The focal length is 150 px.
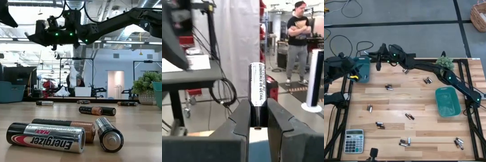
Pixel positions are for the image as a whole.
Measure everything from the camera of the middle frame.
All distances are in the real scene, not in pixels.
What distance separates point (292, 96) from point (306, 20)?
1.419 meters

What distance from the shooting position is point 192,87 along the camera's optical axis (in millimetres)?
666

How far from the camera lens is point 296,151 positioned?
0.174ft

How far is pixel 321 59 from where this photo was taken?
2.050 m

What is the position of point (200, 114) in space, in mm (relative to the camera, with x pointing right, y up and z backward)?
(-646, -497, -2167)

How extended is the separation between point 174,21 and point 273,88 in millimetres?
2208

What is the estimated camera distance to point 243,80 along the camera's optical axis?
2.050 metres

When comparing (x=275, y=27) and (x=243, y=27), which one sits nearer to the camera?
(x=243, y=27)

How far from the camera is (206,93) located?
1.971 m

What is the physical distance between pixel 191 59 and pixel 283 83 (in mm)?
2784

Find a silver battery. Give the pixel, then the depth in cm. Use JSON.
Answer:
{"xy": [257, 91], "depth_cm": 10.7}

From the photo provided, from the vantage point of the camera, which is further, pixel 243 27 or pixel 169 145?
pixel 243 27

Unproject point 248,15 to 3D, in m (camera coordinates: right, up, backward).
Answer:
(0.069, 0.815, -1.802)

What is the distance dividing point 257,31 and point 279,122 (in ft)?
6.365

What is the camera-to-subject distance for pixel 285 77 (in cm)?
381.0

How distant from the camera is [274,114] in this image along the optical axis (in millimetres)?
79

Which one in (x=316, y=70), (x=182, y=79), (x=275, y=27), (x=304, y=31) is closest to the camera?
(x=182, y=79)

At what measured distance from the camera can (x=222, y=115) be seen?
2.117 m
